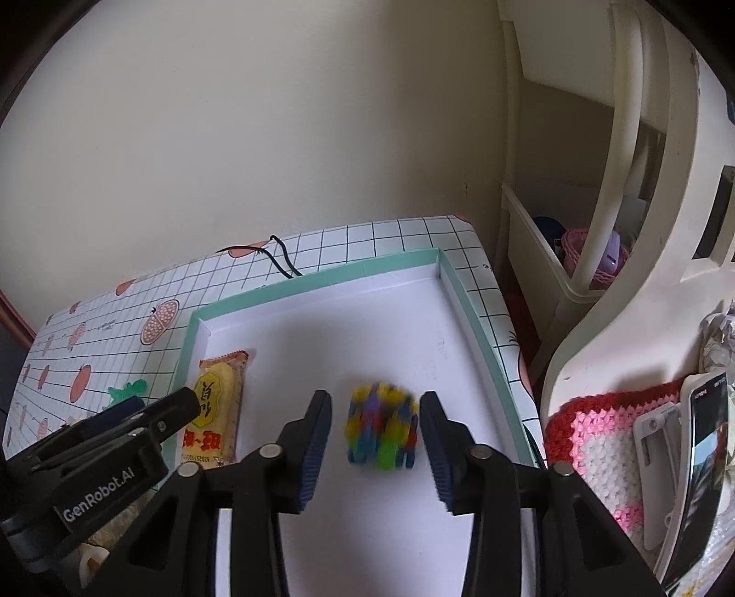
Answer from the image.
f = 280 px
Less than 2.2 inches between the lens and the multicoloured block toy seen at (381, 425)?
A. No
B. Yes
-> A.
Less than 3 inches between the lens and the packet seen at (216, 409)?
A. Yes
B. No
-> B.
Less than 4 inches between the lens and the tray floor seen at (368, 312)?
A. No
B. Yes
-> A.
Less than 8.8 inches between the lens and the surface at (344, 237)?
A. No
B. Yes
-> A.
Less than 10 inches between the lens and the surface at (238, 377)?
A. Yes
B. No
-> A.
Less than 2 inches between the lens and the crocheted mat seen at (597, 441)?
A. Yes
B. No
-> B.
